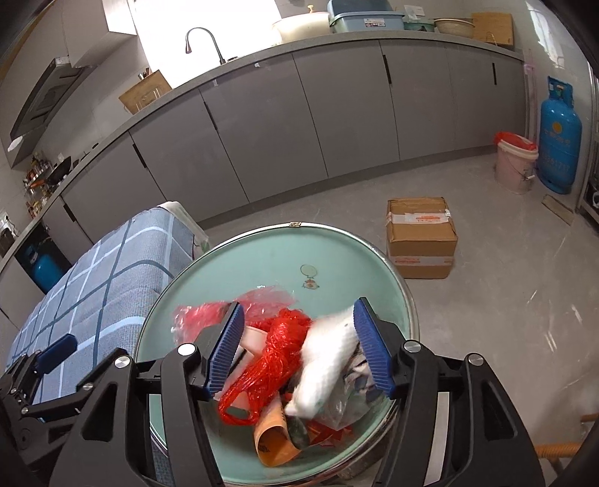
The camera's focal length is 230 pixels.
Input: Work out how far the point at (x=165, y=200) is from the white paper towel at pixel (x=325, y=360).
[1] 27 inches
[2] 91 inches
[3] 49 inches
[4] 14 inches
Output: 3
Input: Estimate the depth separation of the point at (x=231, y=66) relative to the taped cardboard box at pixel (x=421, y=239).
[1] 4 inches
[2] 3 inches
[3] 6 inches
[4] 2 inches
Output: 3
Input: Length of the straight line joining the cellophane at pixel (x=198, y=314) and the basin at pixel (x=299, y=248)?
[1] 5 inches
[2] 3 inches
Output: 1
